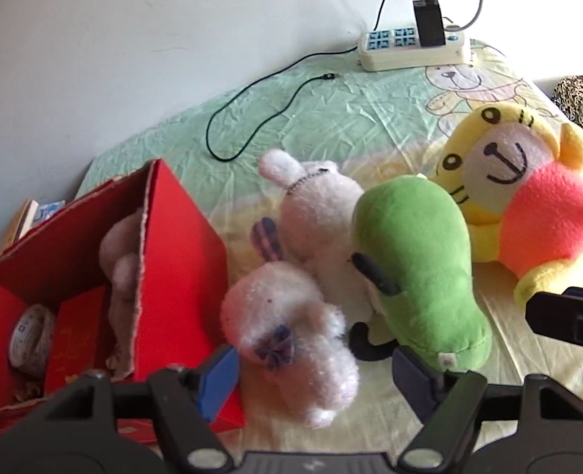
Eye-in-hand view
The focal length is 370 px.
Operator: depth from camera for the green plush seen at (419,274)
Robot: 0.195 meters
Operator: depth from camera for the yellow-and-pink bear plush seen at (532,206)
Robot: 0.213 meters
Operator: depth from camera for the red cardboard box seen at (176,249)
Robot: 0.265 meters
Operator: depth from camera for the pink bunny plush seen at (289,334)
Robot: 0.232 meters
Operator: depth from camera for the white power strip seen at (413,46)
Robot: 0.455 meters
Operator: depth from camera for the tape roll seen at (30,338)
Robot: 0.357 meters
